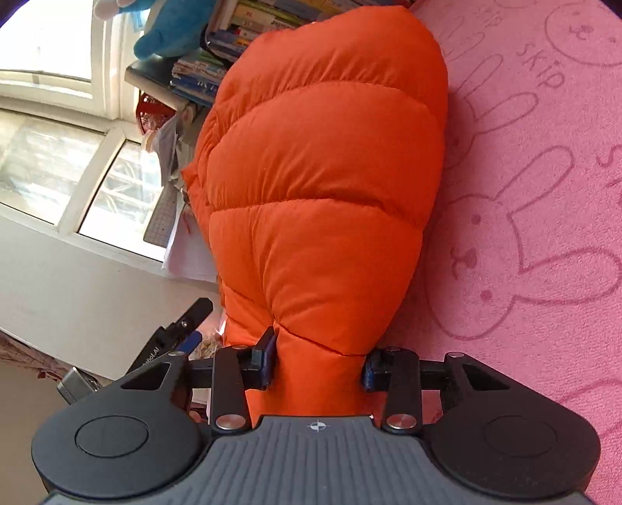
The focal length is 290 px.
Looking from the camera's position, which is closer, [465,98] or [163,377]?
[163,377]

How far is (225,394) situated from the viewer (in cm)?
6.7

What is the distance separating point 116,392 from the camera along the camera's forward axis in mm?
57

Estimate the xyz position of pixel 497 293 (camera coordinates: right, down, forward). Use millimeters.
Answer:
(78, 11, 110)

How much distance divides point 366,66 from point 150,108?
569mm

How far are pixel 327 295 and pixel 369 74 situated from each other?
0.10 m

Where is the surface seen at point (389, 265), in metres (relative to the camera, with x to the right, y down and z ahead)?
(0.028, -0.001, 0.113)

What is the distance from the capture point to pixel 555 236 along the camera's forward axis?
0.09 m

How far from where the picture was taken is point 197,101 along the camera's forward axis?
1.427 feet

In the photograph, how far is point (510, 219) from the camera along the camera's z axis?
112 millimetres

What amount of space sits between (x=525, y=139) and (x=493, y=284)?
7.8 centimetres

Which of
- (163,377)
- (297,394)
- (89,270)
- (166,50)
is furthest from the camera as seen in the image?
(89,270)

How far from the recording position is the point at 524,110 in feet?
0.36

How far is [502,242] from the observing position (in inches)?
4.47

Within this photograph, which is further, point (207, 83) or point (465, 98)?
point (207, 83)

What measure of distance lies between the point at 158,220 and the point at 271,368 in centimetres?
79.1

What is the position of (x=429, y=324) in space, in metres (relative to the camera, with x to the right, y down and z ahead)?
(0.057, 0.029, 0.140)

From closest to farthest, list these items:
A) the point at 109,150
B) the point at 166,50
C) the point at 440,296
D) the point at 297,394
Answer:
the point at 297,394 < the point at 440,296 < the point at 166,50 < the point at 109,150

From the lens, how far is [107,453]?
3.7 centimetres

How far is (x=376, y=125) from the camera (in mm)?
110

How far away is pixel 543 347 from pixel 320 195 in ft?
0.35

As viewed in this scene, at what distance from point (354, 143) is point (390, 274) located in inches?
2.16

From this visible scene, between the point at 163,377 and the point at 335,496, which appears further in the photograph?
the point at 163,377
